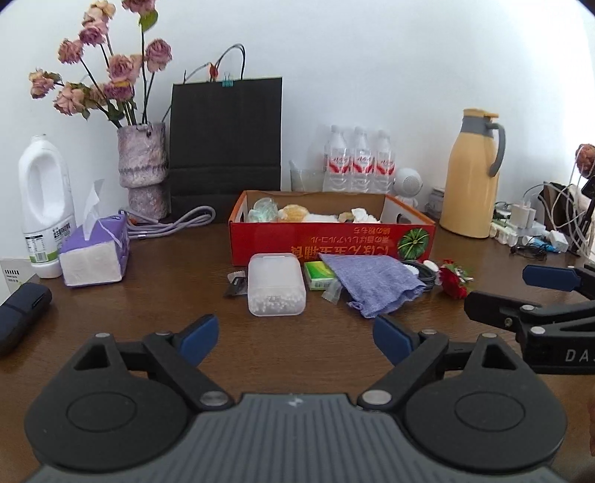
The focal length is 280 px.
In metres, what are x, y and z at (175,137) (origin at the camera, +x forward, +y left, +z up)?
(0.531, 0.265, 0.244)

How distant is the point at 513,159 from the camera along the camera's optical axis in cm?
73.0

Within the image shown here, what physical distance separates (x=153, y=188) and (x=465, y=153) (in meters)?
0.731

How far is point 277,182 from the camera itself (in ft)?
1.936

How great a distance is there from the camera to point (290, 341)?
0.872 feet

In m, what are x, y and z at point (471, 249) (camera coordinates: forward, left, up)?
(0.504, -0.369, 0.000)

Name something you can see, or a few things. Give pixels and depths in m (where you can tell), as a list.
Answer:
- tissue box (95, 253): 0.312 m
- purple cloth (372, 284): 0.323 m
- clear plastic case (275, 284)
- green packet (318, 274): 0.356 m
- dark case (20, 316)
- red flower trinket (453, 282): 0.322 m

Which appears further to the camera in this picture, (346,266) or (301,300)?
(346,266)

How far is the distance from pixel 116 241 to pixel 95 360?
1.032 ft

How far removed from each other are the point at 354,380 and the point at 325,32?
2.468ft

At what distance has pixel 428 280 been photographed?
34.1 cm

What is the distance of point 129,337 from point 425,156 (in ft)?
2.639

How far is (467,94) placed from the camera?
2.093ft

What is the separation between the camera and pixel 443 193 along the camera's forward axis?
27.08 inches

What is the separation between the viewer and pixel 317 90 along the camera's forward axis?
2.029 feet

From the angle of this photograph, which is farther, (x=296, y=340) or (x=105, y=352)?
(x=296, y=340)

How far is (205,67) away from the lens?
21.33 inches

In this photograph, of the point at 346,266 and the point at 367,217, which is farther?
the point at 367,217
